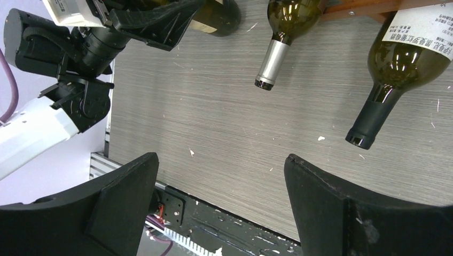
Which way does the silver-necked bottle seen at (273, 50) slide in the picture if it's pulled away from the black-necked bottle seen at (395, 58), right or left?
left
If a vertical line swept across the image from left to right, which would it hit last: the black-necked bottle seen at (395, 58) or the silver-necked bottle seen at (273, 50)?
the black-necked bottle
